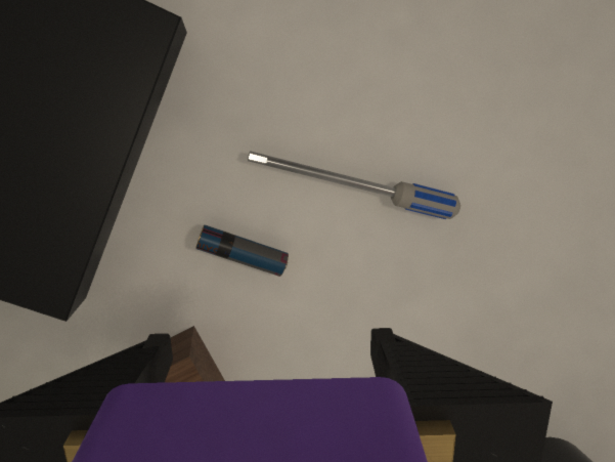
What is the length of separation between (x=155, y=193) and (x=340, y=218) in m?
0.105

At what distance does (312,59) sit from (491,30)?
4.13 inches

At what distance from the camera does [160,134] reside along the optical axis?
27.8 cm

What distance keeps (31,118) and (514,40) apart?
10.18 inches

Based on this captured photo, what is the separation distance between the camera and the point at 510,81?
11.93 inches

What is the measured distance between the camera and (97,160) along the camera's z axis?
9.40 inches

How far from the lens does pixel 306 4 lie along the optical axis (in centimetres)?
27.7

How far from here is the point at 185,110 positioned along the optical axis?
0.277m

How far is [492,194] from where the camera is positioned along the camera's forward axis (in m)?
0.314

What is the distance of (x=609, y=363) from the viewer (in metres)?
0.350

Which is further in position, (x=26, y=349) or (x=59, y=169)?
(x=26, y=349)

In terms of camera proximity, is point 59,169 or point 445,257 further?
point 445,257

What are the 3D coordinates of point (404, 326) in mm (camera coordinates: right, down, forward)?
(61, 59, 321)

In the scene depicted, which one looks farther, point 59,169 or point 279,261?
point 279,261

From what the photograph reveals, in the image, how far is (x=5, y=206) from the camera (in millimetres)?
236

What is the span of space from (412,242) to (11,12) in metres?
0.233

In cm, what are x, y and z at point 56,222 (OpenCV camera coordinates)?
(-11.7, -0.4, 24.1)

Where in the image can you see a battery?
(242, 250)

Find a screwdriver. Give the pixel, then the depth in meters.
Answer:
(398, 193), 0.291 meters
